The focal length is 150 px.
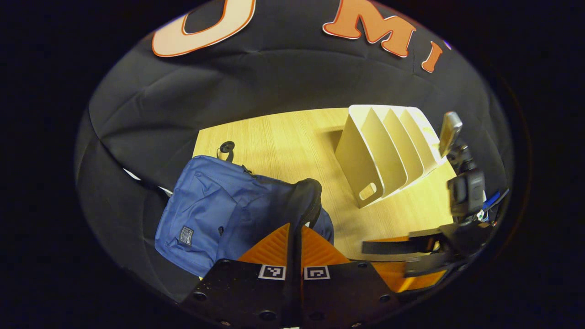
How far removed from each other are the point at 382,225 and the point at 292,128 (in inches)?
19.23

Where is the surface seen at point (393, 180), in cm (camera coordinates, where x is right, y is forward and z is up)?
(26.4, 31.7, -3.5)

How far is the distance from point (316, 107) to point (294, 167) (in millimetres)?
326

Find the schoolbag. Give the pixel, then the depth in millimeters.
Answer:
(214, 209), 253 millimeters

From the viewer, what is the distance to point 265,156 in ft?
1.52

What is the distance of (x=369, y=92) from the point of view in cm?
46.5

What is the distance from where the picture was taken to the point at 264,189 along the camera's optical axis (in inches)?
11.70

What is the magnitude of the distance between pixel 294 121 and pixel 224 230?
1.601 ft

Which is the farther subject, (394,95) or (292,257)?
(394,95)

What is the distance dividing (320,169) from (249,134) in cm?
30.1

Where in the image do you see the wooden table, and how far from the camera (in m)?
(284, 141), 0.499 m

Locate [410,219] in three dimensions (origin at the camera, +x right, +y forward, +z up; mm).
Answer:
(385, 338, -187)

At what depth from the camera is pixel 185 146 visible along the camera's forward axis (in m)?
0.52

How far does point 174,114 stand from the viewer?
360 millimetres

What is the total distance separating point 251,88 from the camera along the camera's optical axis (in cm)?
39.4

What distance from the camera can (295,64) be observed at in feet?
1.08

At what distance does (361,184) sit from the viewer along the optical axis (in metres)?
0.34

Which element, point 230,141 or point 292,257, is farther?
point 230,141

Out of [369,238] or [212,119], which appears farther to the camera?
[212,119]
